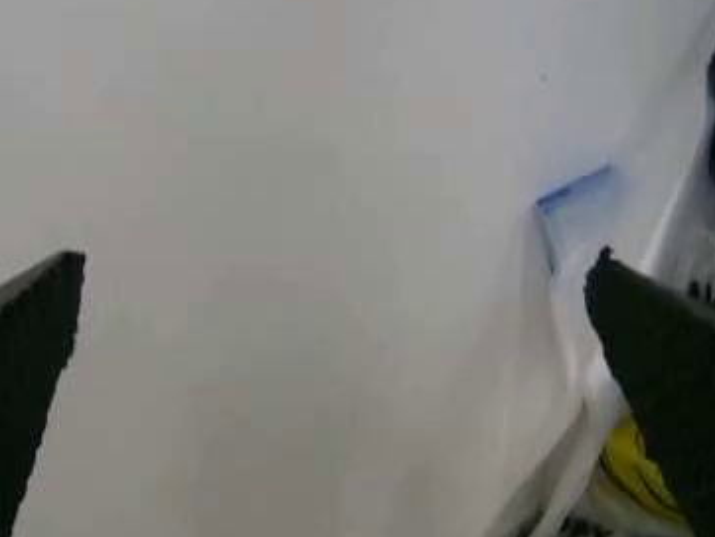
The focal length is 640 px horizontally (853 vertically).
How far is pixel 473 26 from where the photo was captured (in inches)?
16.75

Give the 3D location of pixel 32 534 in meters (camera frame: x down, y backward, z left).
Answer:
(0.156, -0.472, 0.253)

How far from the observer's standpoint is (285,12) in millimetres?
415

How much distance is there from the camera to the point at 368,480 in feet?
1.585

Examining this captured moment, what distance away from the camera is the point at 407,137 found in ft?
1.431

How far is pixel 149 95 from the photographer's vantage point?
41.8 centimetres

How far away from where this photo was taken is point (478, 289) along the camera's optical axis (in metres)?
0.460

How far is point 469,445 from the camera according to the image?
481 mm

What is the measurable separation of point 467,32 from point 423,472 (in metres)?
0.236

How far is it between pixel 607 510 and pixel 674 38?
0.798 feet

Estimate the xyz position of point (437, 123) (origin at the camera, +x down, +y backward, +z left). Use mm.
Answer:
(-72, -436, -52)

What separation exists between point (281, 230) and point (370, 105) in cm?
8.7

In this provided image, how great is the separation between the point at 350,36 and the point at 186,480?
270mm

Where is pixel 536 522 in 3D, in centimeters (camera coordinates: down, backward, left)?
(12.1, -42.2, -11.1)

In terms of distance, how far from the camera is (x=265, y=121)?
0.427 m

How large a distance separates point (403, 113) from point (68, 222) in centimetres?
23.8

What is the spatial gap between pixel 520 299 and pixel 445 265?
5.5cm

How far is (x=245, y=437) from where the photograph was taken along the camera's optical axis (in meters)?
0.470
